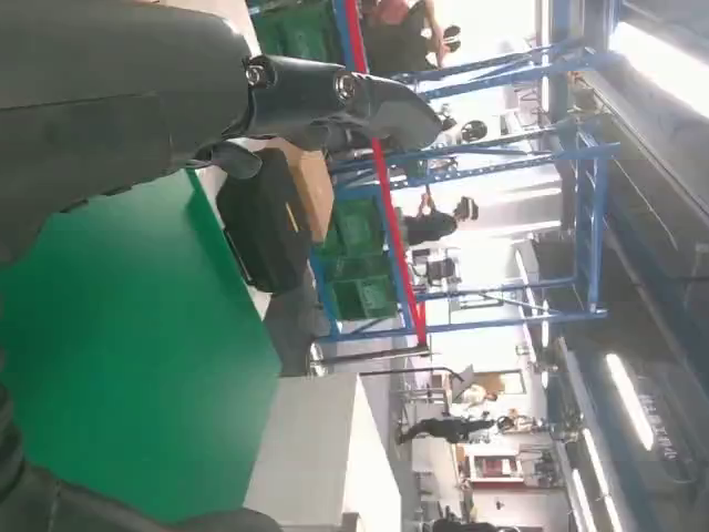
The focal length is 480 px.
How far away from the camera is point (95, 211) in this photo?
57.5cm

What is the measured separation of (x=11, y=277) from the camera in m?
0.441

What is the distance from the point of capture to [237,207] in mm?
856

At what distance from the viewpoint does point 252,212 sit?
85.7cm
